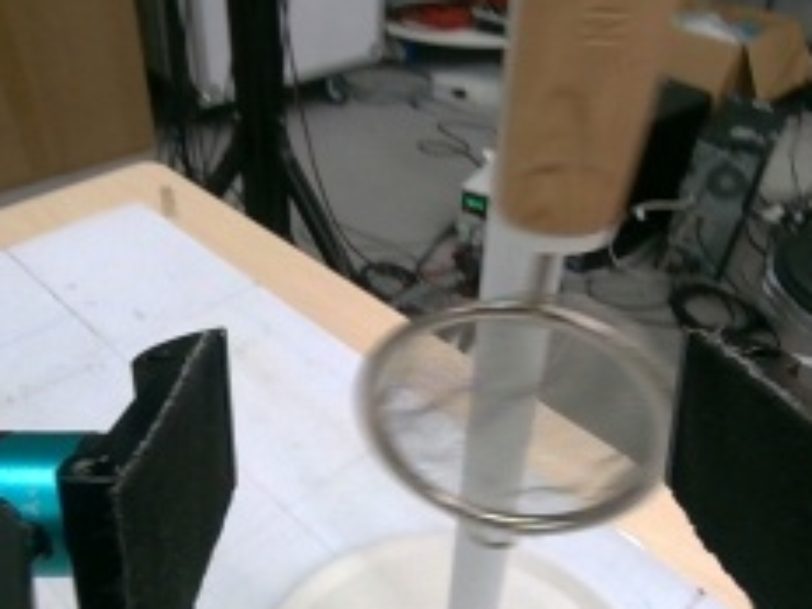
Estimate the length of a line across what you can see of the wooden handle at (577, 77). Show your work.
Real span ≈ 3.0 cm
Opposite edges: (508, 65), (656, 92)
Apparent span = sqrt((656 - 508)^2 + (92 - 65)^2) = 150 px
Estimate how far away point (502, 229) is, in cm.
17.2
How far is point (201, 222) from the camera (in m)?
0.731
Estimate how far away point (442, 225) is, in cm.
199.1
